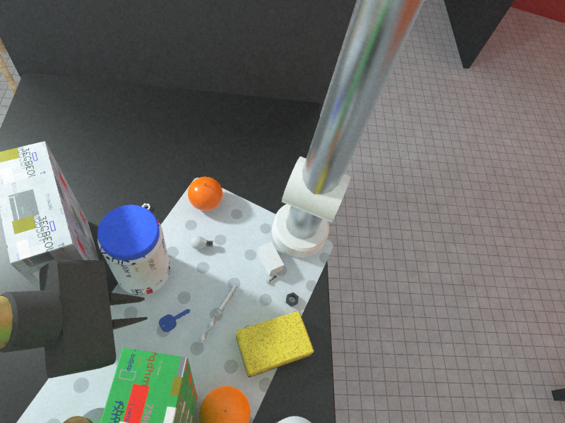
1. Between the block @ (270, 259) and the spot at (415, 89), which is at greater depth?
Between the block @ (270, 259) and the spot at (415, 89), the more distant from the lens is the spot at (415, 89).
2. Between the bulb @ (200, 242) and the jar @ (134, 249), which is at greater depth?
Between the bulb @ (200, 242) and the jar @ (134, 249), the more distant from the lens is the bulb.
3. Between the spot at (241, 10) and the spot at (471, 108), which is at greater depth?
Between the spot at (241, 10) and the spot at (471, 108), the more distant from the lens is the spot at (471, 108).
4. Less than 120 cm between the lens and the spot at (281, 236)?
yes
